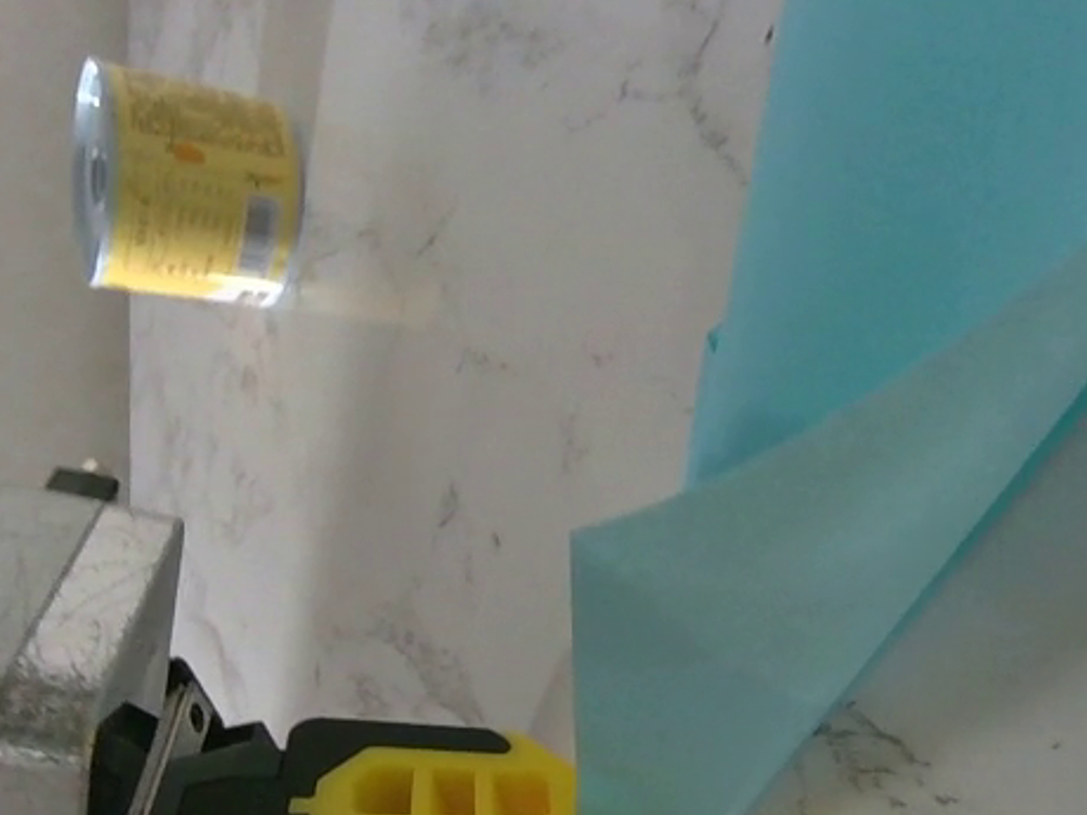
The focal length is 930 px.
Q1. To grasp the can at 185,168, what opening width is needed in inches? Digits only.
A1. 3.1

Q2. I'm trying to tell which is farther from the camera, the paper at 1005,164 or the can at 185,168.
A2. can

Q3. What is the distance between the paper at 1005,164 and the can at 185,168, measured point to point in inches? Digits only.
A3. 11.0

